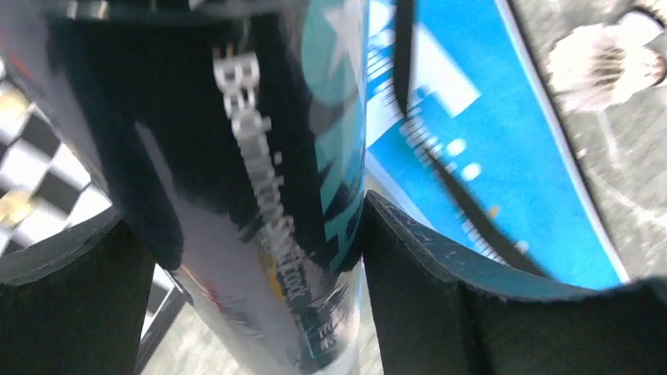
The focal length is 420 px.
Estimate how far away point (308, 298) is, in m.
0.119
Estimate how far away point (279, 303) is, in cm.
11.6
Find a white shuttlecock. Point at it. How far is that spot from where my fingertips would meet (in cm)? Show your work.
Where the fingertips would meet: at (263, 195), depth ≈ 14.9 cm
White shuttlecock: at (602, 67), depth ≈ 33.4 cm
Forward = object depth − fingertip depth = 33.4 − 14.9 = 18.5 cm
Right of the fingertips ≈ 26.8 cm
Down from the fingertips ≈ -8.2 cm
Total distance = √(forward² + right² + down²) = √(18.5² + 26.8² + (-8.2)²) = 33.6 cm
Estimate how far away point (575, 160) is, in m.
0.341
